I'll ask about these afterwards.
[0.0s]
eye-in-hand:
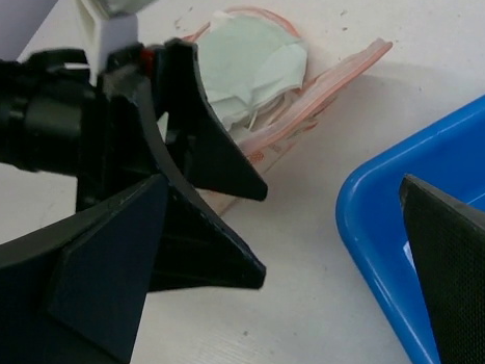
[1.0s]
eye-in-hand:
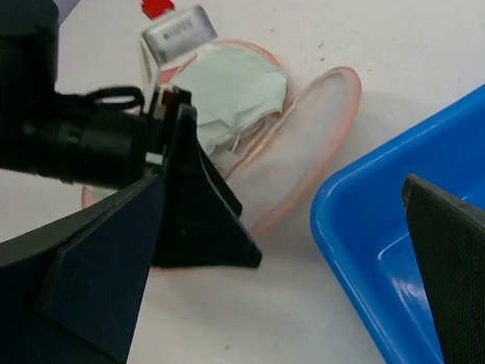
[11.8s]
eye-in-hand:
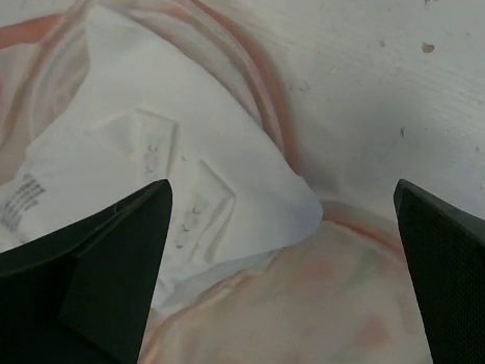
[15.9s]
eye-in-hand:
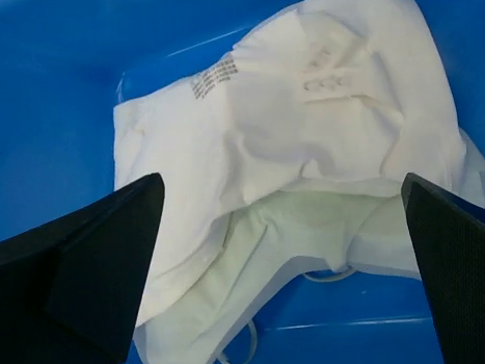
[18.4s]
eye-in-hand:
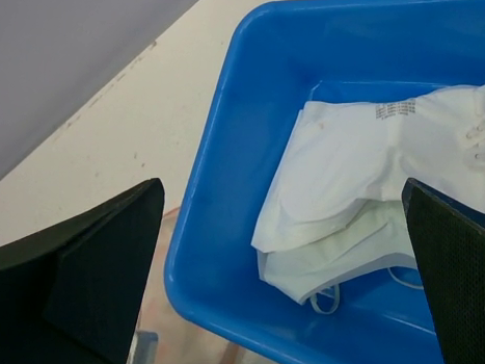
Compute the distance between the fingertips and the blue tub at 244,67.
0.288 meters.

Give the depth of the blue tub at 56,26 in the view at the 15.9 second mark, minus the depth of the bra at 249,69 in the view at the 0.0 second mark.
-0.197 meters.

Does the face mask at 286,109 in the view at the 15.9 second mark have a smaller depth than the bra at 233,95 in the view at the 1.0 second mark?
Yes.

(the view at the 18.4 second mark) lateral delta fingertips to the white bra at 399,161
0.104 meters right.

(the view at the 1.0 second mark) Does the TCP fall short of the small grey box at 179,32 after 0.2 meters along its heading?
No.

